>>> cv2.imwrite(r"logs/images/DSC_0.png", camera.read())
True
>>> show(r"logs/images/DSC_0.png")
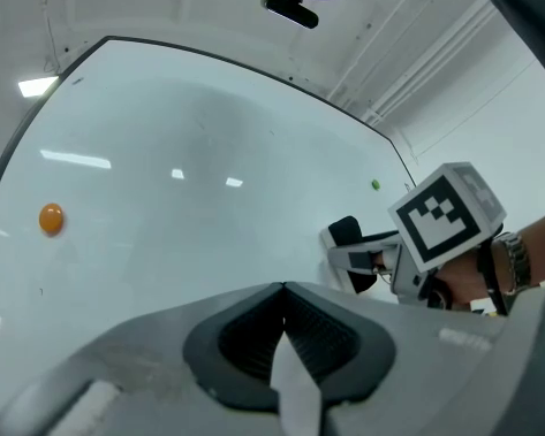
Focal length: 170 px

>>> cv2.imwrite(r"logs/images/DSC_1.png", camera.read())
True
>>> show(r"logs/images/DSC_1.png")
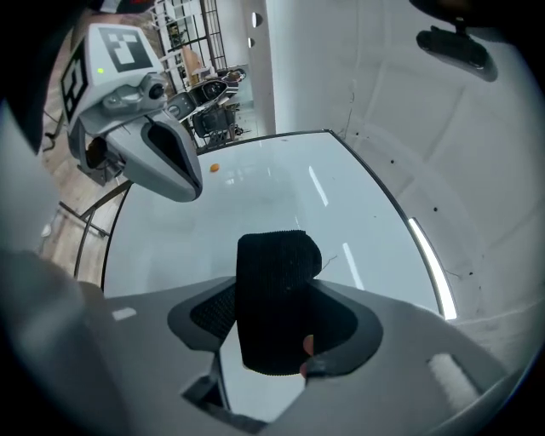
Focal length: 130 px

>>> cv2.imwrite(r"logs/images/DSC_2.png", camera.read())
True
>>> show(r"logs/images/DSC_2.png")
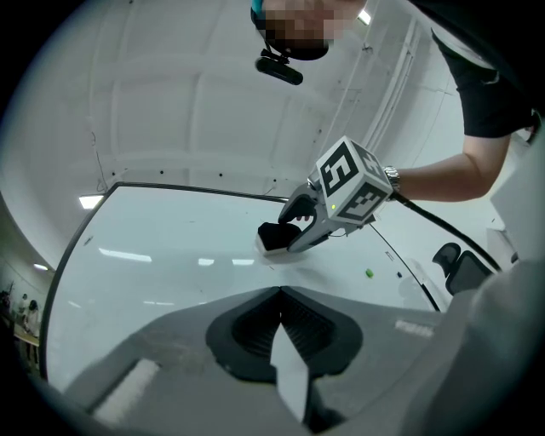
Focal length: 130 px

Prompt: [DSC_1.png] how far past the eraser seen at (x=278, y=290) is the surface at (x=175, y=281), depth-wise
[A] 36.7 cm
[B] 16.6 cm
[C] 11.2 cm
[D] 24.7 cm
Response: C

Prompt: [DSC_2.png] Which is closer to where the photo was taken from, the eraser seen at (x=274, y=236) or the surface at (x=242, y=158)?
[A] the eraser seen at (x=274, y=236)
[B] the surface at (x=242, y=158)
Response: A

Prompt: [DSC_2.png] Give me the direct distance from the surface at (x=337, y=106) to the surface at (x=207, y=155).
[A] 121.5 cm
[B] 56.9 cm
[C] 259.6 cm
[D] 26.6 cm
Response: C

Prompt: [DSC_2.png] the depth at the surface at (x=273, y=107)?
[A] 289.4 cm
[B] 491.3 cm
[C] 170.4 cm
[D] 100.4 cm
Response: C

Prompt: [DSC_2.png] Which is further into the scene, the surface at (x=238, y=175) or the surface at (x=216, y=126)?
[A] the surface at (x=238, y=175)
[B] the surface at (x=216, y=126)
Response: A

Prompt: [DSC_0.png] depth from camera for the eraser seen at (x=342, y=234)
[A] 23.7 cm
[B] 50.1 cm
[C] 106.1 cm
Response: A

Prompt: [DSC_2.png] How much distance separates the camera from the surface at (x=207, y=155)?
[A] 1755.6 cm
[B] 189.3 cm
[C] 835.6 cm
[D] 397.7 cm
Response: B

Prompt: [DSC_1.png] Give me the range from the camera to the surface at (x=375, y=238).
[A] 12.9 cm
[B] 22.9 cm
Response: B

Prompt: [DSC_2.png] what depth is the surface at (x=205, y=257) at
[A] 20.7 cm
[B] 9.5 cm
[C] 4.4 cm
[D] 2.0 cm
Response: A

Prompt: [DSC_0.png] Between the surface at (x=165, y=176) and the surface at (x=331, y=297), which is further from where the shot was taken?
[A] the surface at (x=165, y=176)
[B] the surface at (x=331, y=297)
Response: A

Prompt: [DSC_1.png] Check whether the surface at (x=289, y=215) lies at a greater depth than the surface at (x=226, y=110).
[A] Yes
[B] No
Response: B

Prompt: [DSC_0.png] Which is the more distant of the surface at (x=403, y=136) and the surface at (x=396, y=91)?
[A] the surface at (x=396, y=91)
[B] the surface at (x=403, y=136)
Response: B

